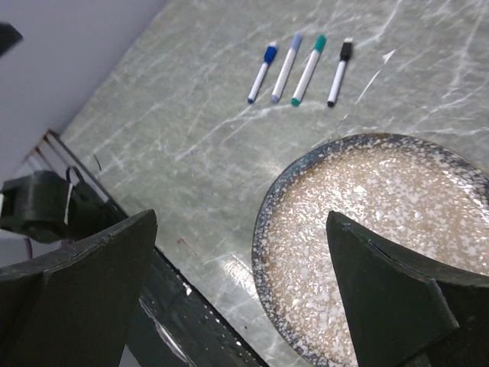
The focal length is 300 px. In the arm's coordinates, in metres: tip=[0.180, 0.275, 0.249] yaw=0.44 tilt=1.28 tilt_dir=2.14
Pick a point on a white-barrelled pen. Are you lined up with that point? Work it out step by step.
White-barrelled pen: at (347, 50)
Going straight down, the gripper lands at: (324, 265)
Gap right in the picture ~ 0.058 m
Gap up in the picture ~ 0.299 m
Picture right, in the arm's axes = (cos(yaw), sin(yaw)) = (cos(0.44), sin(0.44)) = (0.905, 0.426)
Picture up, in the arm's axes = (-sin(yaw), cos(yaw)) = (-0.426, 0.905)
Move = gap right * picture right + gap up * picture up = 0.058 * (0.905, 0.426) + 0.299 * (-0.426, 0.905) = (-0.075, 0.295) m
New position = tip + move = (0.180, 0.275) + (-0.075, 0.295) = (0.105, 0.570) m
Length of the move = sqrt((-0.075)**2 + 0.295**2) = 0.304 m
Lined up (within 0.02 m)? 0.304 >= 0.02, so no
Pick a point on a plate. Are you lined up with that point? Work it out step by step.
Plate: at (401, 185)
Going straight down, the gripper lands at: (324, 265)
Gap right in the picture ~ 0.095 m
Gap up in the picture ~ 0.087 m
Picture right, in the arm's axes = (cos(yaw), sin(yaw)) = (cos(0.44), sin(0.44)) = (0.905, 0.426)
Picture up, in the arm's axes = (-sin(yaw), cos(yaw)) = (-0.426, 0.905)
Move = gap right * picture right + gap up * picture up = 0.095 * (0.905, 0.426) + 0.087 * (-0.426, 0.905) = (0.049, 0.119) m
New position = tip + move = (0.180, 0.275) + (0.049, 0.119) = (0.229, 0.394) m
Length of the move = sqrt(0.049**2 + 0.119**2) = 0.129 m
Lined up (within 0.02 m)? 0.129 >= 0.02, so no
